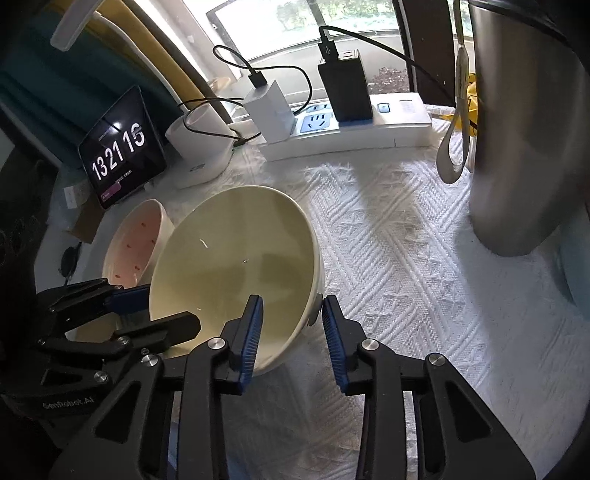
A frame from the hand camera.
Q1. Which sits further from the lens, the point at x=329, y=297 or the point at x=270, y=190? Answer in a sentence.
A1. Checking the point at x=270, y=190 against the point at x=329, y=297, the farther from the camera turns out to be the point at x=270, y=190.

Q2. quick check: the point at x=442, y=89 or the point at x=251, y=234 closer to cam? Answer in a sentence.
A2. Comparing how far the point at x=442, y=89 and the point at x=251, y=234 are from the camera, the nearer is the point at x=251, y=234.

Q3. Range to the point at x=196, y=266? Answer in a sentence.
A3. In this image, the depth of the point at x=196, y=266 is roughly 0.162 metres.

